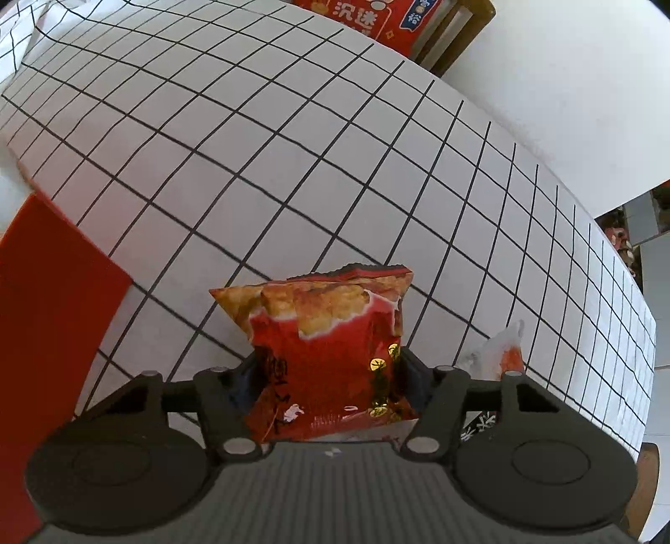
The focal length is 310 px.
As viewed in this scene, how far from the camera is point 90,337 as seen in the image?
0.427 feet

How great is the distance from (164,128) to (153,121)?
1.4cm

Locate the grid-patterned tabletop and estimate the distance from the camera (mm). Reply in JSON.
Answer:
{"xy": [292, 147], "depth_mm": 208}

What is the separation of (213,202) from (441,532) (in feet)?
0.643

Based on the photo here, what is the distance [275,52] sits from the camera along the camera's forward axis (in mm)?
230

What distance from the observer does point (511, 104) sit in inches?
28.98

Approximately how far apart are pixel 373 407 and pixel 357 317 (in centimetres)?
3.8

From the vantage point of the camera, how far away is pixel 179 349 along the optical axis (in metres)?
0.159

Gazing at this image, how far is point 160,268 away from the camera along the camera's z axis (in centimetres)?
16.6

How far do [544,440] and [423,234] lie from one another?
0.181 meters

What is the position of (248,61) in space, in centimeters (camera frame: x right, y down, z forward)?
(-7.3, -19.1, 22.0)

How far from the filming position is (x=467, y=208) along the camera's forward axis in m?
0.237

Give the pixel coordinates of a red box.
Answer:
(47, 335)

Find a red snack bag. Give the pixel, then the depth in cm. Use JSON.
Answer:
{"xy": [330, 347], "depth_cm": 11.1}

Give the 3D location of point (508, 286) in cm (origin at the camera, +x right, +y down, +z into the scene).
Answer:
(14.7, 0.6, 23.1)

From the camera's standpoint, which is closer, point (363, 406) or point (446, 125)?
point (363, 406)

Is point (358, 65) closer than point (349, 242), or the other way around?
point (349, 242)

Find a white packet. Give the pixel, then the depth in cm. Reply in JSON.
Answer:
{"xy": [500, 355], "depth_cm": 17.1}

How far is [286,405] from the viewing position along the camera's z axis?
4.33 inches

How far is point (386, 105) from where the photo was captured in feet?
0.799

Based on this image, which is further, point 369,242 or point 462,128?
point 462,128
